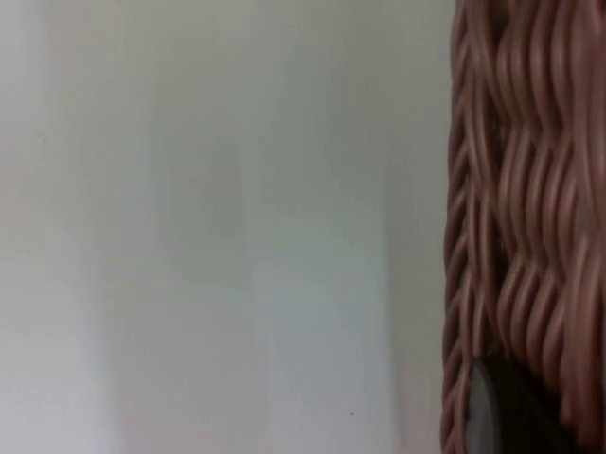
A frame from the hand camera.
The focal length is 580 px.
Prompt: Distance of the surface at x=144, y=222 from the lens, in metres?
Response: approx. 0.185 m

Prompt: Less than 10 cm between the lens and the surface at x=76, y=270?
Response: nope

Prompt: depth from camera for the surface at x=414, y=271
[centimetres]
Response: approx. 23.3 cm

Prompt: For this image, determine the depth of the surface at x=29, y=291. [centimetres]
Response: approx. 17.3 cm

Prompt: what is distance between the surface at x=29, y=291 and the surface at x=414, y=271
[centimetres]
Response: approx. 13.8 cm

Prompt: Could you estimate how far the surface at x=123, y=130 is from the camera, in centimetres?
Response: approx. 17.9 cm

